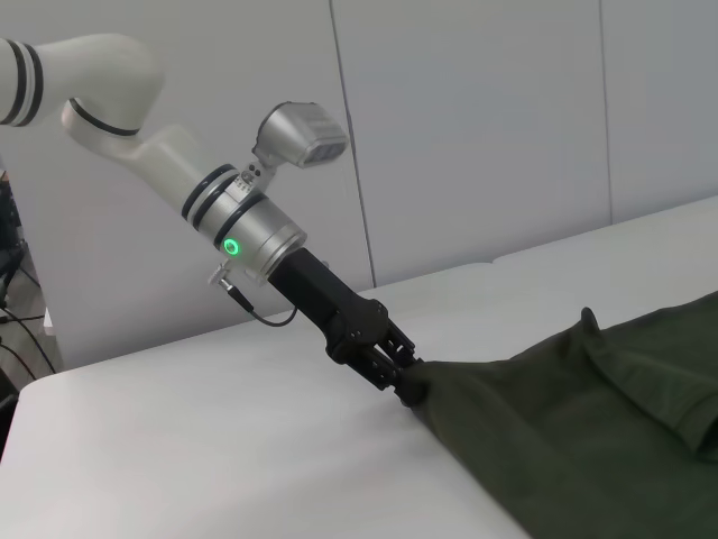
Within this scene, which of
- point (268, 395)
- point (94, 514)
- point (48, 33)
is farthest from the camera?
point (48, 33)

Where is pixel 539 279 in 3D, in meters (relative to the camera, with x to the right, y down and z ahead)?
(0.210, 0.008, 0.822)

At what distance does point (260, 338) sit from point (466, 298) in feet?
0.798

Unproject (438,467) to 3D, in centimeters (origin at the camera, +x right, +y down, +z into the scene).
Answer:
(5.0, 13.5, 47.0)

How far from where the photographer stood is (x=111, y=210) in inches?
31.34

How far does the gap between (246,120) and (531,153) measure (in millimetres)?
395

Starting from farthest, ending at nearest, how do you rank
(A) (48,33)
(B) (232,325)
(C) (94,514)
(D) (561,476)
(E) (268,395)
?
(B) (232,325) > (A) (48,33) > (E) (268,395) > (C) (94,514) > (D) (561,476)

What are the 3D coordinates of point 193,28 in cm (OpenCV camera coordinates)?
(-19.4, -27.5, 77.5)

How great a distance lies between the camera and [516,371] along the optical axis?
57.8 centimetres

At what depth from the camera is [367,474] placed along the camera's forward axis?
478mm

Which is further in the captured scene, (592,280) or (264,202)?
(592,280)

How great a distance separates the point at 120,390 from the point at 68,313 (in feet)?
0.511

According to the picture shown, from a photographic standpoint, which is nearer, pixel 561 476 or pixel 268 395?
pixel 561 476

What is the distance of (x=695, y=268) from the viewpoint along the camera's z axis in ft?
2.523

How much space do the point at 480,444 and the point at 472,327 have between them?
0.235m

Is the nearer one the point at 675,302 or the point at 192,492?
the point at 192,492

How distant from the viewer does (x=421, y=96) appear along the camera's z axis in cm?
87.7

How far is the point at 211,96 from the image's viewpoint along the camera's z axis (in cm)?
79.8

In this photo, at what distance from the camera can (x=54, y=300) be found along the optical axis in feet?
2.639

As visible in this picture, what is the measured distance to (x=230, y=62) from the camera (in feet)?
2.611

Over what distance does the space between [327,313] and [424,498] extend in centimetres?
15.7

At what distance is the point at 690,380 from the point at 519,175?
51.8 cm

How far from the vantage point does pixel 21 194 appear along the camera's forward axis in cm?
76.6
